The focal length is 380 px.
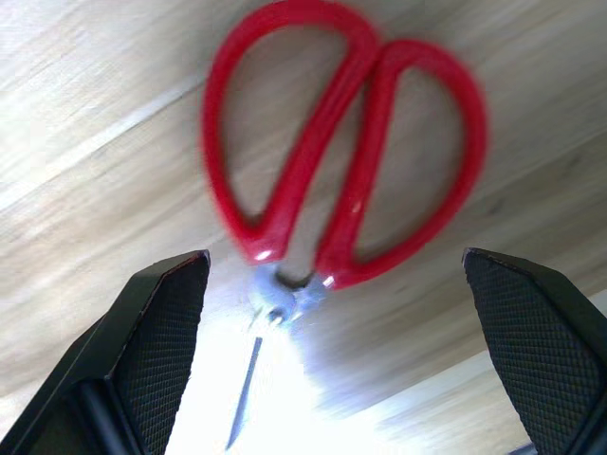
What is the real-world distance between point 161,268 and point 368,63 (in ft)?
0.270

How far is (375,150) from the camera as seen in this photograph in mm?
118

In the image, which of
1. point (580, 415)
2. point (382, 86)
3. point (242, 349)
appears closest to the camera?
point (580, 415)

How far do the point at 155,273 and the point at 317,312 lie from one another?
0.077 meters

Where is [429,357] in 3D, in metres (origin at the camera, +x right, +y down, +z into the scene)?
(0.051, 0.051, 0.148)

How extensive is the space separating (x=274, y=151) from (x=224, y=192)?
0.071 ft

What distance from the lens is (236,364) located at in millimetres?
147

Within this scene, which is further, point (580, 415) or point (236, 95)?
point (236, 95)

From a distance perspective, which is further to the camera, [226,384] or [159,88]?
[226,384]

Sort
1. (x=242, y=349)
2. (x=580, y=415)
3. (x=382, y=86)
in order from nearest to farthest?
1. (x=580, y=415)
2. (x=382, y=86)
3. (x=242, y=349)

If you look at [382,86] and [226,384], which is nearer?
[382,86]

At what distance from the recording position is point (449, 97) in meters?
0.118

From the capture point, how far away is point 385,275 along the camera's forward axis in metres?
0.137

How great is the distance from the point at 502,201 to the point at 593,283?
51mm

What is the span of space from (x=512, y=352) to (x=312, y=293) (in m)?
0.069

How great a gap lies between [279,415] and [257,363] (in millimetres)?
27

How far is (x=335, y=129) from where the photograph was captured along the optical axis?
4.63 inches

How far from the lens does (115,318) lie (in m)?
0.065

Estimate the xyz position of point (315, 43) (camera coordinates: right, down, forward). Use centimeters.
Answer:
(0.4, -5.7, 11.3)

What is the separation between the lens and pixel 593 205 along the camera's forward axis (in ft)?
0.426

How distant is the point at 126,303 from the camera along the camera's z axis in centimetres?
6.8

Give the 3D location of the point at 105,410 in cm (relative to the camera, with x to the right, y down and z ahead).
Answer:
(-3.1, 2.8, 5.7)

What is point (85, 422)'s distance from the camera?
0.185ft
